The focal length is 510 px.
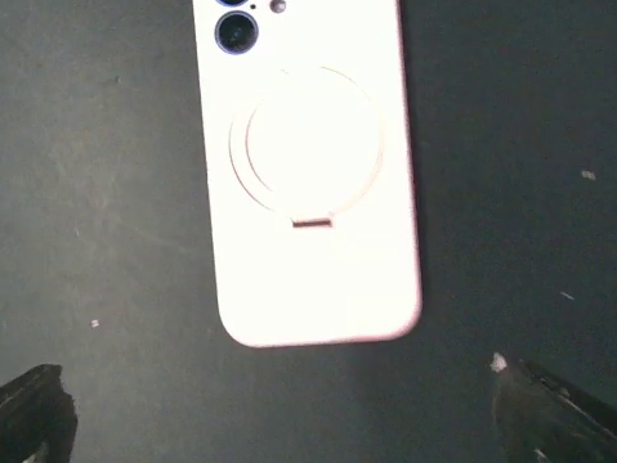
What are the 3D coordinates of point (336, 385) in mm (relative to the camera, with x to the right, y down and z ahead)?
(11, 61, 203)

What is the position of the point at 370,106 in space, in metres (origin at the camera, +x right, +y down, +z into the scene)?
(0.023, -0.046, 0.187)

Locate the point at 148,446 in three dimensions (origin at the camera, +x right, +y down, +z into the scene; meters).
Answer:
(-0.066, 0.089, 0.205)

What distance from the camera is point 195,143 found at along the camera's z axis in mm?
198

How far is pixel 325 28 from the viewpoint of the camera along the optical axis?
18.6cm

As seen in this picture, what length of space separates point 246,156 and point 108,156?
59 mm

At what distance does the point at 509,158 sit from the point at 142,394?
17.3 cm

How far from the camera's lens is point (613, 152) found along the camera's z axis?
0.197 m

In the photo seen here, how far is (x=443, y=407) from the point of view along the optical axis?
20.3cm

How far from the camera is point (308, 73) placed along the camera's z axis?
0.186 meters

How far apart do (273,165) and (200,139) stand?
3.4 cm

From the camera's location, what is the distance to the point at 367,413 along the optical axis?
0.668 feet

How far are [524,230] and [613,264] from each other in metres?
0.035

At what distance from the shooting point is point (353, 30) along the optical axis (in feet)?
0.611

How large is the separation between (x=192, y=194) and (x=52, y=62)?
8.1 cm

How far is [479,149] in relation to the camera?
198 mm

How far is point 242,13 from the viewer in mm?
184

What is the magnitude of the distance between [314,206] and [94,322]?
10.3cm

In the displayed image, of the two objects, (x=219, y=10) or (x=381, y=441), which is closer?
(x=219, y=10)
